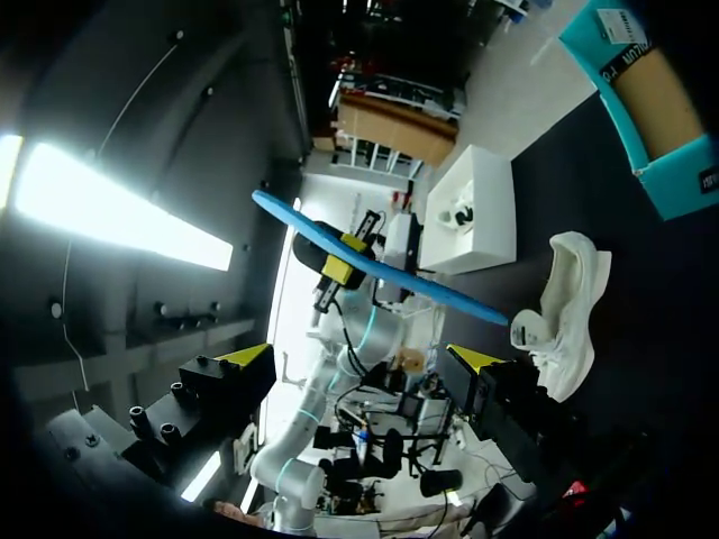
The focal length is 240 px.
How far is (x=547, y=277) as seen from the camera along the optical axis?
38.3 centimetres

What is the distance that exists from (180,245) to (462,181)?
189.3 centimetres

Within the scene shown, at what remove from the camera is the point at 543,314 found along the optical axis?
0.921 ft

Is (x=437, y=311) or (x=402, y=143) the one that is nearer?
(x=437, y=311)

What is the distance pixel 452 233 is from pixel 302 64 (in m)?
3.931

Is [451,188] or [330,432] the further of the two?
[330,432]

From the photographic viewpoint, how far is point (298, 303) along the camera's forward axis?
4.828 m

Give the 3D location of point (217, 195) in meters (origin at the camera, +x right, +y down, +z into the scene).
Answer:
(-2.278, -1.091, 3.170)

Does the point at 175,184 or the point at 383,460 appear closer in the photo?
the point at 383,460

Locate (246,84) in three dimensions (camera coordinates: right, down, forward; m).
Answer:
(-1.764, -2.771, 2.563)

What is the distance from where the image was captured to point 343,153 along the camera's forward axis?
503.3cm

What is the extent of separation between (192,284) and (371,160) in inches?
161.39

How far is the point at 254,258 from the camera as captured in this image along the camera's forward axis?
480.9 centimetres

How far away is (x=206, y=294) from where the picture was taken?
3.325 metres

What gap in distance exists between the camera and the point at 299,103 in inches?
138.14

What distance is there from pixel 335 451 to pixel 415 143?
20.171 ft

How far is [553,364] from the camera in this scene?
25.2 centimetres

